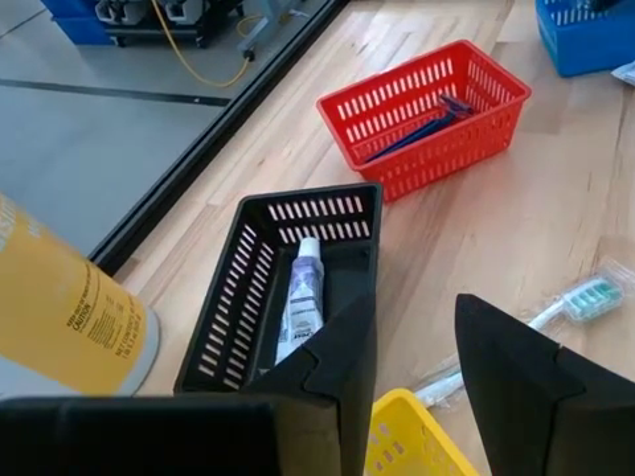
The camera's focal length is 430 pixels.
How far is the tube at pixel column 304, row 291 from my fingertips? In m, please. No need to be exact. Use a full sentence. The distance from the fingertips to the tube at pixel column 304, row 291 is 0.20 m.
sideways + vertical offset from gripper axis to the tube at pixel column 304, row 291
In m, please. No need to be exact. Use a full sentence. The in-plane displacement from the gripper axis to the tube at pixel column 304, row 291 amounts to 0.06 m to the left and 0.08 m down.
